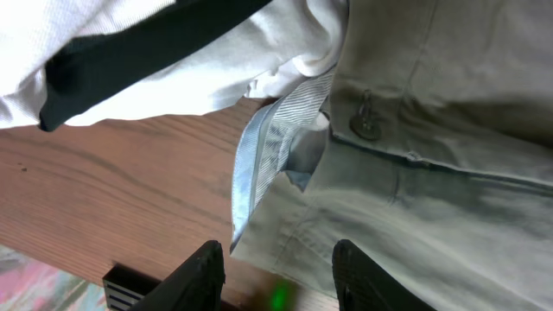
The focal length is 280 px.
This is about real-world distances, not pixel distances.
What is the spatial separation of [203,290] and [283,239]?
6.55 inches

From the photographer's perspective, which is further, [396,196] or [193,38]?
[396,196]

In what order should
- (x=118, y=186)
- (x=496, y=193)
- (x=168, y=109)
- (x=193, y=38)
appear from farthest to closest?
1. (x=118, y=186)
2. (x=496, y=193)
3. (x=168, y=109)
4. (x=193, y=38)

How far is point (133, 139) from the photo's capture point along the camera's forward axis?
24.9 centimetres

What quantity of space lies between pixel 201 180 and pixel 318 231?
0.362ft

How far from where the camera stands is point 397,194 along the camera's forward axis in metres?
0.20

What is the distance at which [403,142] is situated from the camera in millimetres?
188

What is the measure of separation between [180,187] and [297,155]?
4.89 inches

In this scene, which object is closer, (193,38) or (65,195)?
(193,38)

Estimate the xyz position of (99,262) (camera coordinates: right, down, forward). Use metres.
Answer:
(-0.227, 0.135, 0.351)

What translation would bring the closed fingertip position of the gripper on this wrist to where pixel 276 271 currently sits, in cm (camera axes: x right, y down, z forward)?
(-0.1, 6.9, 15.3)

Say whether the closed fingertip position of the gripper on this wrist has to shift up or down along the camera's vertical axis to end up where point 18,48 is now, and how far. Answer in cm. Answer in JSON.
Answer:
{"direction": "up", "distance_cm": 6.3}

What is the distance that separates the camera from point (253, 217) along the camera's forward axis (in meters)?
0.22

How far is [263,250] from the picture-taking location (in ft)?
0.79

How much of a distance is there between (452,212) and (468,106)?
0.238 ft

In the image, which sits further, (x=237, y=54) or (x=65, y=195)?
(x=65, y=195)

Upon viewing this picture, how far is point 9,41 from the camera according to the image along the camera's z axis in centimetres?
7.4

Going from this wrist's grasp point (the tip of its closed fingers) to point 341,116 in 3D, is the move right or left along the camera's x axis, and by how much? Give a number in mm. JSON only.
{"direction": "right", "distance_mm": 41}

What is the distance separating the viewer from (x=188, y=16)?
4.53 inches

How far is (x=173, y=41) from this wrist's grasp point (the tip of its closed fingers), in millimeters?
100

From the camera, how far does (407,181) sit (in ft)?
0.64

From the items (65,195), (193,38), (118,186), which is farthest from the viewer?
(65,195)

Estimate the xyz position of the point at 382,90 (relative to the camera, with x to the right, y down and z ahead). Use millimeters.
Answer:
(66, -42, 179)

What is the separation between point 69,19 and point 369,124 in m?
0.16

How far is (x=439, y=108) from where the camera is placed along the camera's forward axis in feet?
0.59

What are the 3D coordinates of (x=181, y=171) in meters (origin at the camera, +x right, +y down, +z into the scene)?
(-0.087, 0.014, 0.251)

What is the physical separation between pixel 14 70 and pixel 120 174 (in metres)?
0.21
